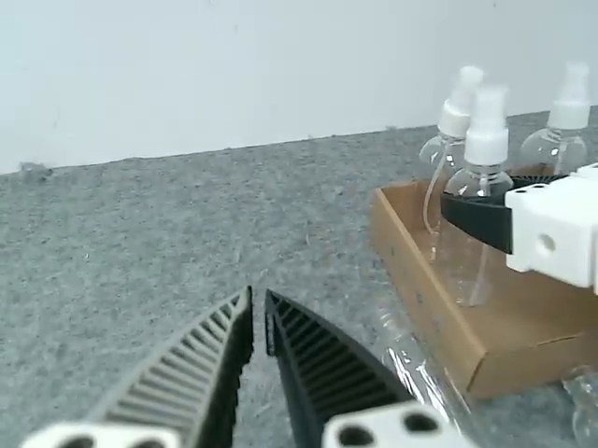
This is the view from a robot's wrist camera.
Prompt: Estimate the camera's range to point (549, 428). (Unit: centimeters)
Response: 26.1

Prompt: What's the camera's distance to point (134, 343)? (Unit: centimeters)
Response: 33.8

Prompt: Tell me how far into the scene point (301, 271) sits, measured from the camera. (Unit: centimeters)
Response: 38.9

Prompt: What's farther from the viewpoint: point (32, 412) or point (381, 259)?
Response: point (381, 259)

